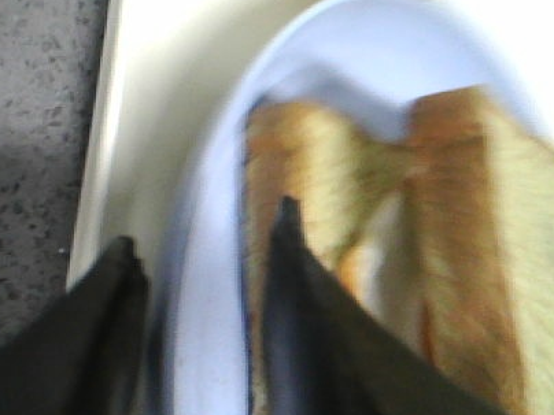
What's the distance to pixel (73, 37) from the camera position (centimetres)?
Close to 16.1 cm.
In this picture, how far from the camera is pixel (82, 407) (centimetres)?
Around 7.9 cm.
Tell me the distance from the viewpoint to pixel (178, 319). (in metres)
Approximately 0.165 m.
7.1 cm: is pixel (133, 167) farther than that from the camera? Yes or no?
Yes
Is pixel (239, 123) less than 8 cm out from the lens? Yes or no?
No
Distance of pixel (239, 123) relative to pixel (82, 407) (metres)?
Looks like 0.114 m.
